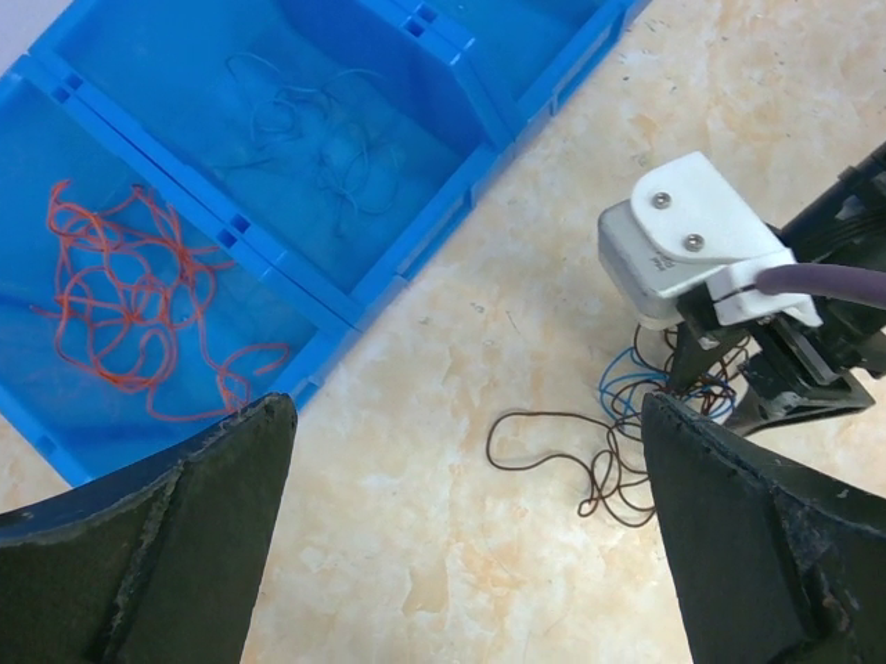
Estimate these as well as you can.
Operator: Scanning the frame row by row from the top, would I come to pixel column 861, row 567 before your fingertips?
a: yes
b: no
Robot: b
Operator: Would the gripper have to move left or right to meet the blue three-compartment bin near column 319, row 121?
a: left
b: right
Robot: a
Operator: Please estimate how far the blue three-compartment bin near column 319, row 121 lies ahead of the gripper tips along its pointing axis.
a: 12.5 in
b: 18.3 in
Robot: a
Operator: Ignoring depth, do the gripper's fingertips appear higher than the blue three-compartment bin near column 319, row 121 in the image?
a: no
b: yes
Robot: a
